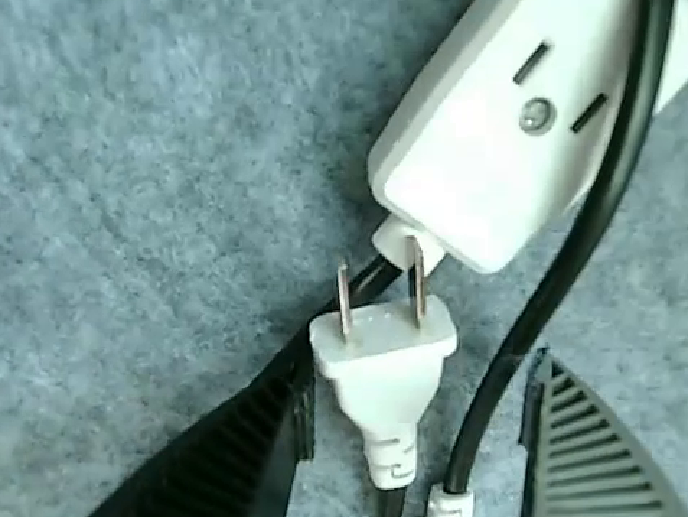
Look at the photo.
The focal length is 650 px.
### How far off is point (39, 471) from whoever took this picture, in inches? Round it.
5 in.

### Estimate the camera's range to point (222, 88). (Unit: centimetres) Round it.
11 cm.

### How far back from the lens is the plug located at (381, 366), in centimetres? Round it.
11 cm.

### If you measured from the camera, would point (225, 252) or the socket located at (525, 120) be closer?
The socket located at (525, 120).

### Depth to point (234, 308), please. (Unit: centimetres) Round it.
12 cm.

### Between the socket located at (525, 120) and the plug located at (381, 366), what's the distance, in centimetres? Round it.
4 cm.

